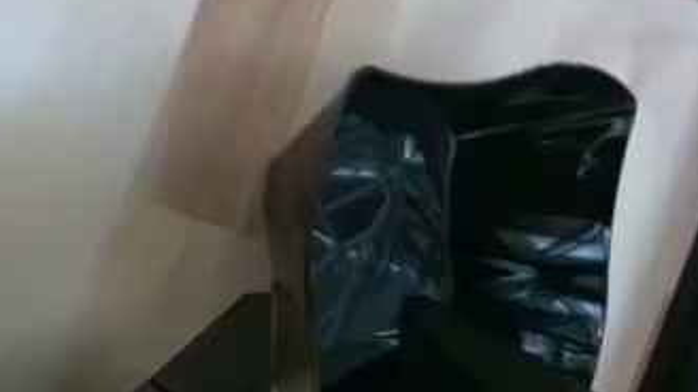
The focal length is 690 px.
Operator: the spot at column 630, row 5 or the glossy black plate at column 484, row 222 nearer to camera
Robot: The glossy black plate at column 484, row 222.
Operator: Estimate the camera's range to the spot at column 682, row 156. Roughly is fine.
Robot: Around 25 cm.
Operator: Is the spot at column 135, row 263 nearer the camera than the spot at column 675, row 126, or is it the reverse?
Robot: The spot at column 135, row 263.
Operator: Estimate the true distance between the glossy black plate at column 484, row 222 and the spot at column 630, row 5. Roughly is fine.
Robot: Around 11 cm.
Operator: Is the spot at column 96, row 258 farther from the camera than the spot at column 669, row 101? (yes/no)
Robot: No.
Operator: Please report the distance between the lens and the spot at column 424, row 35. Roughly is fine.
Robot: Around 16 cm.
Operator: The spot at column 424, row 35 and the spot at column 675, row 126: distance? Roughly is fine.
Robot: Around 13 cm.
